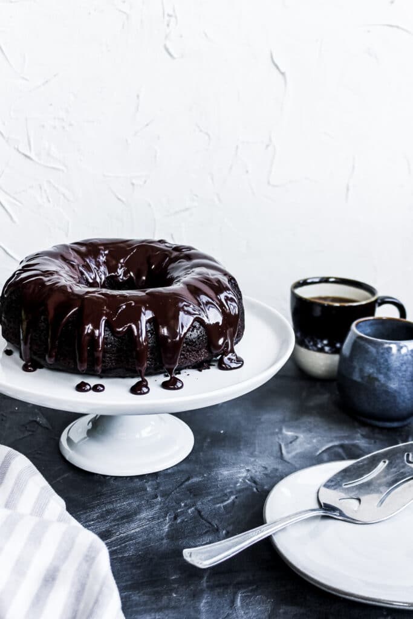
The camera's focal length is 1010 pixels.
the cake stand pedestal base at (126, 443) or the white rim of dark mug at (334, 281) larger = cake stand pedestal base
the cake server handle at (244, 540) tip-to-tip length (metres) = 0.11
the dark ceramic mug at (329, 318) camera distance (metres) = 1.05
